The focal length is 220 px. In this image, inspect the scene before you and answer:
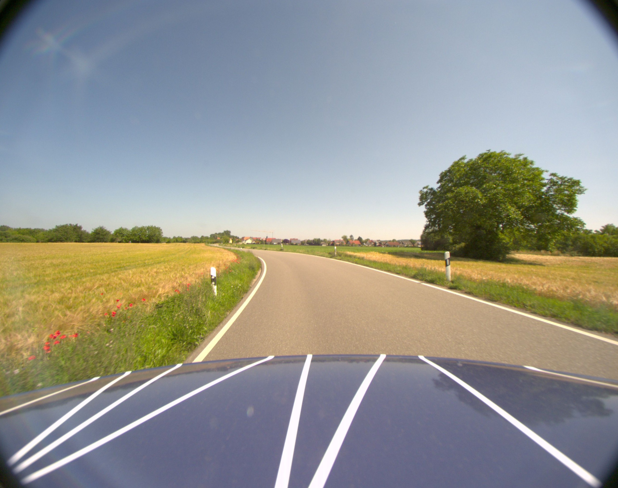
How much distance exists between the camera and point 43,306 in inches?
240

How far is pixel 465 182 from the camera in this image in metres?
28.1

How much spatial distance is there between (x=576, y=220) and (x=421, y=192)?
17000mm

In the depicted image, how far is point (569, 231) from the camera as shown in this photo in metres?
24.2

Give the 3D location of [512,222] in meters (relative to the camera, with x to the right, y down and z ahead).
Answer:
(26.89, -3.22, 28.84)

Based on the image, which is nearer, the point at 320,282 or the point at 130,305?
the point at 130,305

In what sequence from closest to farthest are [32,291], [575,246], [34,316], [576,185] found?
1. [34,316]
2. [32,291]
3. [576,185]
4. [575,246]

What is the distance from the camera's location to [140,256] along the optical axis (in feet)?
84.7

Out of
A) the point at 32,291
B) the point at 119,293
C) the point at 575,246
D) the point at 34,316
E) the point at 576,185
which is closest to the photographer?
the point at 34,316

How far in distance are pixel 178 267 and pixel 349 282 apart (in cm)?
1258

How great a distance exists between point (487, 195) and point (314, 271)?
23.9 m

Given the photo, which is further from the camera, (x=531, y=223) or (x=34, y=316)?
(x=531, y=223)

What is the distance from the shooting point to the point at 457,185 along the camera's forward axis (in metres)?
31.3

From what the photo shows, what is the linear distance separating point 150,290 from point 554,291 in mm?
14853

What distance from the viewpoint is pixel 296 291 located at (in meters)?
7.51

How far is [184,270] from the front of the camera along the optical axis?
13.1 meters

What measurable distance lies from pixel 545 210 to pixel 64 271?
1692 inches

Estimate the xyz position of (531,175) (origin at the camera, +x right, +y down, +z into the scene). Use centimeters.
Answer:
(2526, -817, 2482)

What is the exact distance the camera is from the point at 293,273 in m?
11.5

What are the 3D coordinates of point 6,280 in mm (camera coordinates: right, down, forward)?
(-13834, 1534, 9869)

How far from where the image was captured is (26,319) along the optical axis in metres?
5.15

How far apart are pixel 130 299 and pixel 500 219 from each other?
1355 inches

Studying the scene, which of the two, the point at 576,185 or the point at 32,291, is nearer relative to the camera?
the point at 32,291
